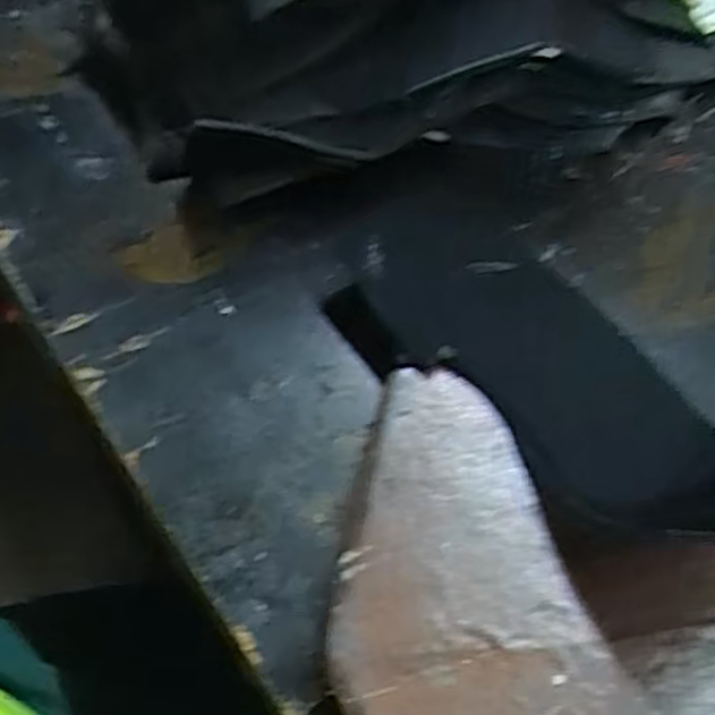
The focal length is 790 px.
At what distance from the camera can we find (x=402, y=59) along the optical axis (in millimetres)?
396

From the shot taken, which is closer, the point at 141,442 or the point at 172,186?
the point at 141,442

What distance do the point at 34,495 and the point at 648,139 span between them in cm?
103.4

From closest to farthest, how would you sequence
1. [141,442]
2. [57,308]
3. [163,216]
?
[141,442] < [57,308] < [163,216]

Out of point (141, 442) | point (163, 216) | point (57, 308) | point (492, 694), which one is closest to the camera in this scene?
point (492, 694)

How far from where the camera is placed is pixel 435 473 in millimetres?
326

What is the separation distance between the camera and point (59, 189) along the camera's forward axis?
0.443 m

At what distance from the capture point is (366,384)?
37.0 centimetres

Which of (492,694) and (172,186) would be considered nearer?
(492,694)

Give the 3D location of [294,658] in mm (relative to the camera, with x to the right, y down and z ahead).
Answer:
(-24, 115, 304)

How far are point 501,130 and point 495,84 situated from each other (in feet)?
0.119

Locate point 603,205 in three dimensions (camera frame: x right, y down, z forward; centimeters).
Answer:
(13.8, -8.5, 43.3)

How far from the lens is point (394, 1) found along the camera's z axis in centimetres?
37.9

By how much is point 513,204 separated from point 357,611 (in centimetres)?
23.7

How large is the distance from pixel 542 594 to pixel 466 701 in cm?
4.9

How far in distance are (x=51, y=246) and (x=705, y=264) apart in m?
0.344

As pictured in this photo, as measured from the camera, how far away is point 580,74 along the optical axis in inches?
16.45

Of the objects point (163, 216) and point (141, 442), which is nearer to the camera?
point (141, 442)

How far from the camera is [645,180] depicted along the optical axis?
0.443 meters

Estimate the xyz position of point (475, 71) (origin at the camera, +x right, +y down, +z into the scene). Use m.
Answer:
(0.060, -0.143, 0.393)

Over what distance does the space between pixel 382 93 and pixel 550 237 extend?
11.6 cm

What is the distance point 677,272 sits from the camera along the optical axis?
410 millimetres

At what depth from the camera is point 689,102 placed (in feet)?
1.538
